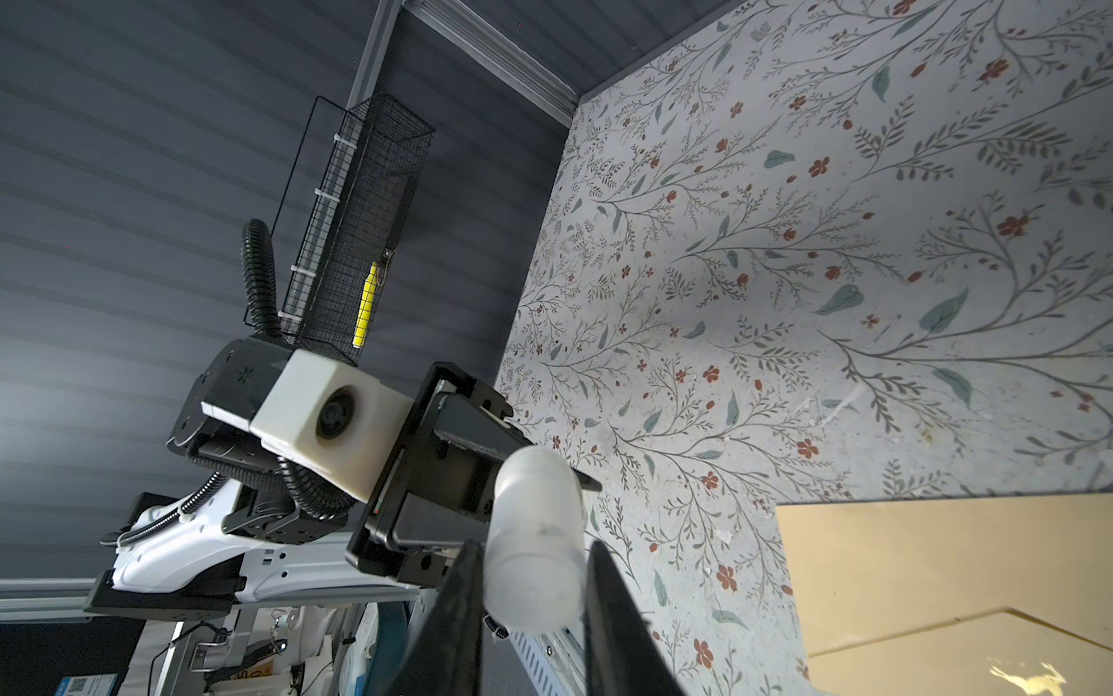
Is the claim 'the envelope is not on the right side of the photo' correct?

no

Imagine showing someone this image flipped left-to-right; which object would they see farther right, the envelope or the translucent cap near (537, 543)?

the translucent cap

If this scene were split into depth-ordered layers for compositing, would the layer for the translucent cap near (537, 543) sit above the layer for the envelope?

yes

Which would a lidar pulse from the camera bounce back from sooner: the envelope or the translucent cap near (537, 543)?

the translucent cap

